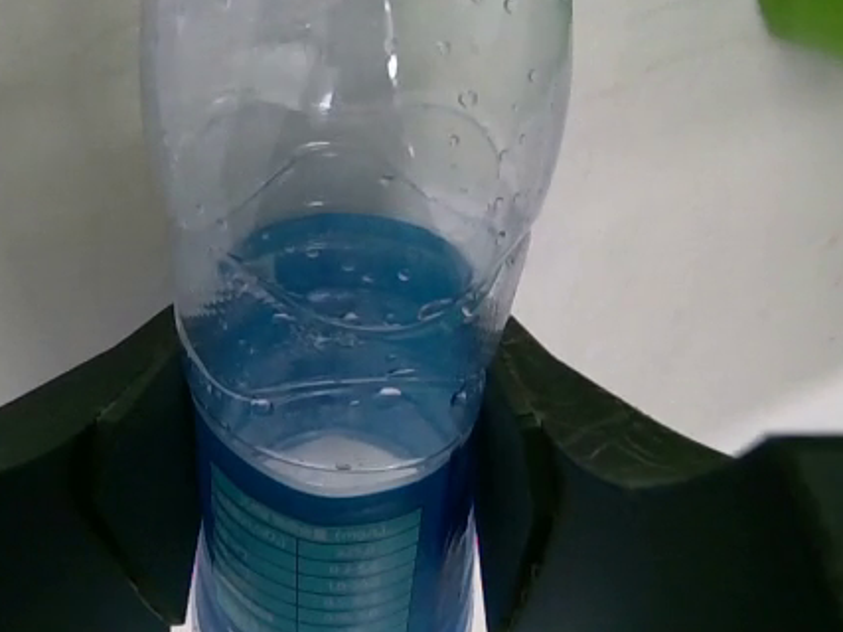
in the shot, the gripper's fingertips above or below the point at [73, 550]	Above.
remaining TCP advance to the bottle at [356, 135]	3.5 cm.
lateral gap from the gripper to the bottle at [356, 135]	0.2 cm to the right.
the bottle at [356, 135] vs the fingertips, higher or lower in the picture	Higher.
